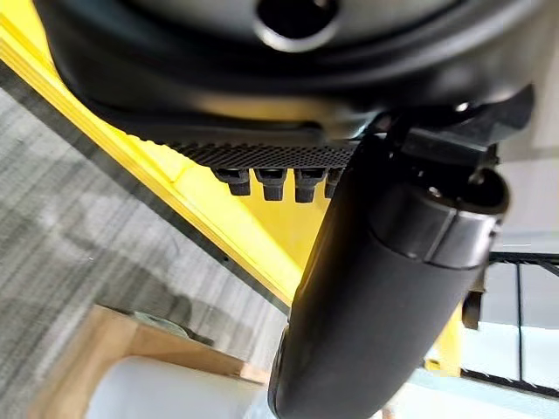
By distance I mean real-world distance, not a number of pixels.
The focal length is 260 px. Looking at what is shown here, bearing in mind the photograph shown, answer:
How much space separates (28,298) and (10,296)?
0.02 metres

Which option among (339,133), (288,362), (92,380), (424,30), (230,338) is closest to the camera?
(424,30)

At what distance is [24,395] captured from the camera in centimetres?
41.2

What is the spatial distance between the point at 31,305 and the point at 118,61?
0.57m

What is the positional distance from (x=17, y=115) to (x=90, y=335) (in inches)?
14.99

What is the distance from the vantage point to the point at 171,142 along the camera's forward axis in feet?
0.25

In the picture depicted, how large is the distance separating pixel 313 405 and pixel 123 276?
1.910 ft

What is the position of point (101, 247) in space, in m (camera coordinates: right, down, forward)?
(-0.370, 0.051, 0.512)

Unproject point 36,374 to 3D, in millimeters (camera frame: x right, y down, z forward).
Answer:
(-424, 253, 427)

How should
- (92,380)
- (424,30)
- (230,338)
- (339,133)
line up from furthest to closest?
1. (230,338)
2. (92,380)
3. (339,133)
4. (424,30)

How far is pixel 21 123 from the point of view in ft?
1.37

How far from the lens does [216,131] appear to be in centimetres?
6.7

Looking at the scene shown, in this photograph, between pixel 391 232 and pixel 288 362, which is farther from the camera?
pixel 288 362

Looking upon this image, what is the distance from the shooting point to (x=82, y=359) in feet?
1.41

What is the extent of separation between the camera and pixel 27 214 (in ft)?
1.40

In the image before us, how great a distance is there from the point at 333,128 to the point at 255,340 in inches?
36.79

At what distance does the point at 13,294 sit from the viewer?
1.338 ft

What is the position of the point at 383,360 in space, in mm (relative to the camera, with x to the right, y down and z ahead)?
(25, 38, 72)

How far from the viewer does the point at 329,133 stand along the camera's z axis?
0.06m

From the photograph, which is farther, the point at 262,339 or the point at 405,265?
the point at 262,339

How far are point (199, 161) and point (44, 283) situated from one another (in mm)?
524

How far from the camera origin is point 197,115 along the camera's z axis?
60 mm

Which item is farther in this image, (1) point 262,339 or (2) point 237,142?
(1) point 262,339
